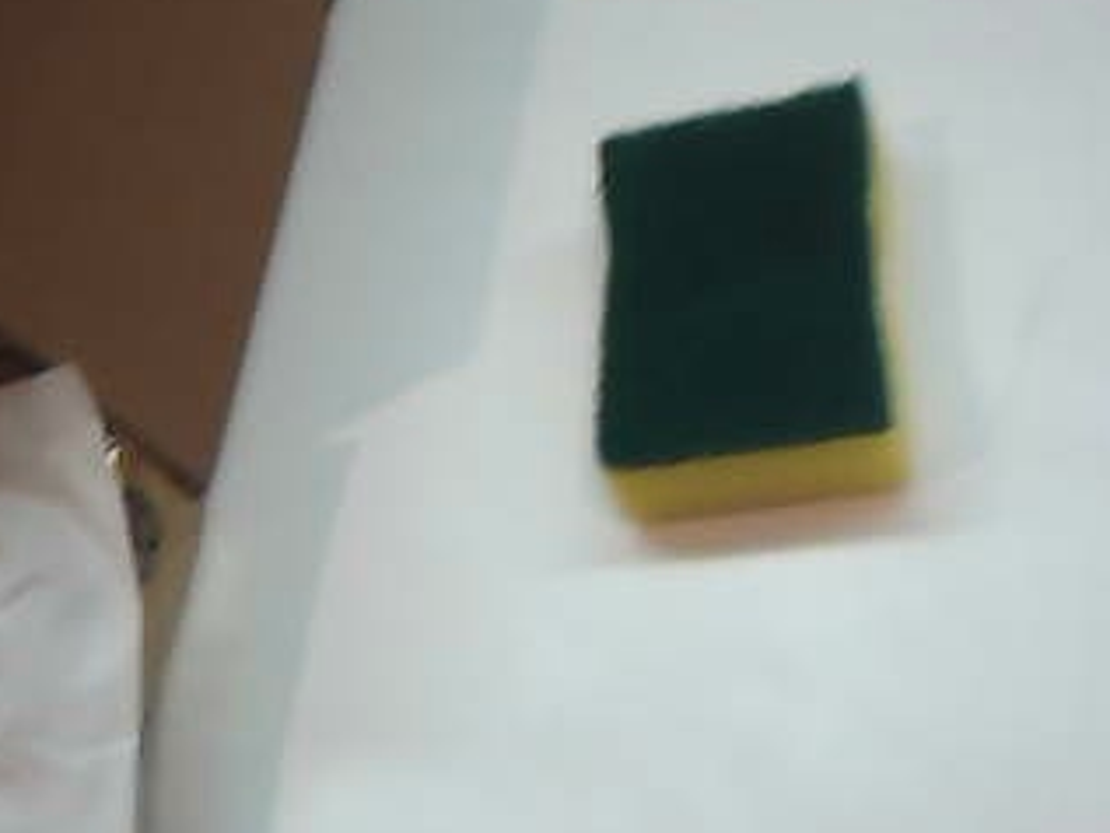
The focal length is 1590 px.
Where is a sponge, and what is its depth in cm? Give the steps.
Position in the image: (747, 372)
Edge pixels: (608, 317), (876, 287)
Span in the image = √((876 − 608)² + (317 − 287)²) = 270 px
Actual span ≈ 6.5 cm
Depth = focal length × actual span / span in the image = 1590 × 6.5 / 270 = 38.3 cm
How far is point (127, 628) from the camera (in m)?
0.39
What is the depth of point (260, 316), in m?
0.49
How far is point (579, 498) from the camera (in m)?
0.41
